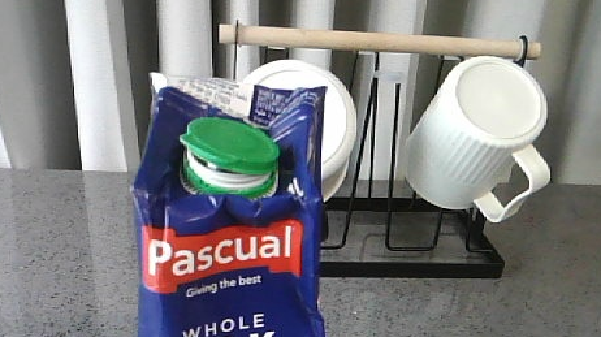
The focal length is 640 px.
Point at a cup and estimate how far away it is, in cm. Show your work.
Location: (485, 115)
Opposite edges: (448, 208), (530, 76)
Apparent size = sqrt((530 - 448)^2 + (208 - 76)^2) = 155 px
Actual size ≈ 11.4 cm
Distance from the camera = focal length * actual size / apparent size = 640 * 11.4 / 155 = 47.1 cm
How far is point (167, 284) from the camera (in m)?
0.193
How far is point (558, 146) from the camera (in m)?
0.717
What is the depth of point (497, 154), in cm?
43.5
